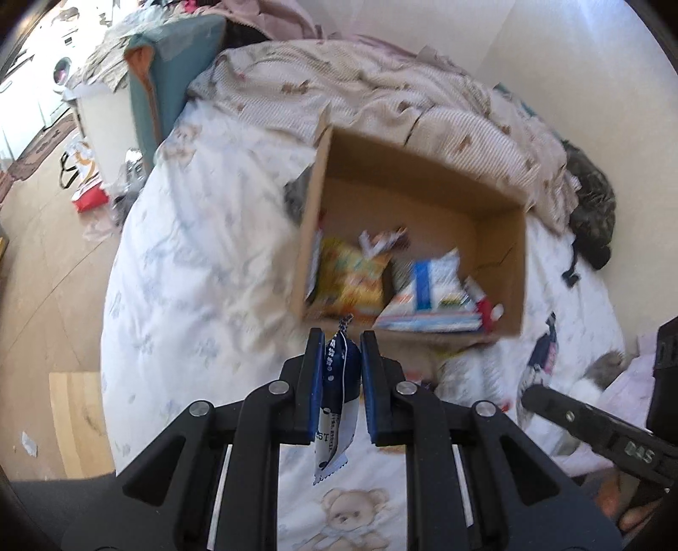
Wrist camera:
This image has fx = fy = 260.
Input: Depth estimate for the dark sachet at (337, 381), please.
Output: Around 0.103 m.
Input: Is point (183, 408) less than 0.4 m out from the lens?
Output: Yes.
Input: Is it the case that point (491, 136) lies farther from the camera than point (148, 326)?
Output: Yes.
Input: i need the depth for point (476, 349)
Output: Around 0.270 m.
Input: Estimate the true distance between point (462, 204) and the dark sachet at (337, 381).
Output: Around 0.326 m.
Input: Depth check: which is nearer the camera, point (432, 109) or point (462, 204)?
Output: Point (462, 204).
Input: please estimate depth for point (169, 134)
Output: Around 0.374 m.
